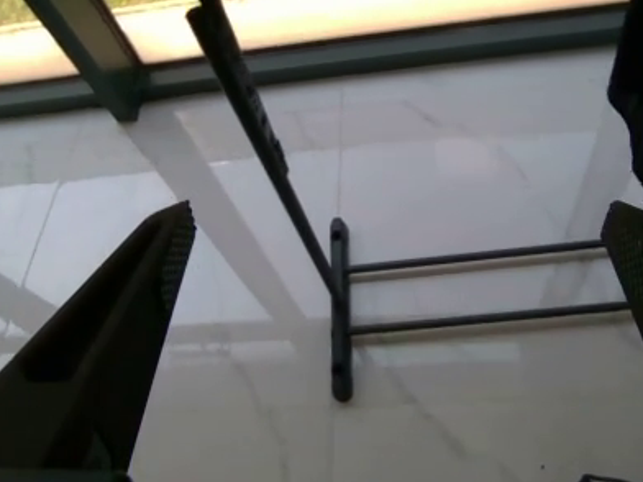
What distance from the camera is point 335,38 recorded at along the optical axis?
118.7 cm

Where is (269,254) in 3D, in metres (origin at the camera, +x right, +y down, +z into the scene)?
(-0.095, 0.025, 1.023)

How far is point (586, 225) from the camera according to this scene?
3.007 ft

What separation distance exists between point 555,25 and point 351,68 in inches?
16.58

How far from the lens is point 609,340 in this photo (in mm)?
843

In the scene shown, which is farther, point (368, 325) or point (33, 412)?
point (368, 325)

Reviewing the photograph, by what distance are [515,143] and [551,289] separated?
0.293m

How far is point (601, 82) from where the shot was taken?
102.8cm

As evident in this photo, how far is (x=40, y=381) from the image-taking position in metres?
0.146

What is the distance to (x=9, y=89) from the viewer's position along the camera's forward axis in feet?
4.314

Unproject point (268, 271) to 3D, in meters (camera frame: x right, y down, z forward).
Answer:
(-0.097, 0.055, 1.009)

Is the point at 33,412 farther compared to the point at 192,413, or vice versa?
the point at 192,413

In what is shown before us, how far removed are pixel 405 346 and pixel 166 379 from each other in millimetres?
420

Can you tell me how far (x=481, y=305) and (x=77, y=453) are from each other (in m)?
0.841

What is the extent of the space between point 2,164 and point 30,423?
1311 mm

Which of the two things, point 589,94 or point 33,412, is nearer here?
point 33,412

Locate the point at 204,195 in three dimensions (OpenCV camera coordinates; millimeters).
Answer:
(-235, -93, 1106)

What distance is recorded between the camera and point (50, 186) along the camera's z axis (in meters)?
1.194

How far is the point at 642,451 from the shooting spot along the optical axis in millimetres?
774

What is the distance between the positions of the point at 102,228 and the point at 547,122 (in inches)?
35.75

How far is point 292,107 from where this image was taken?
115.8 centimetres
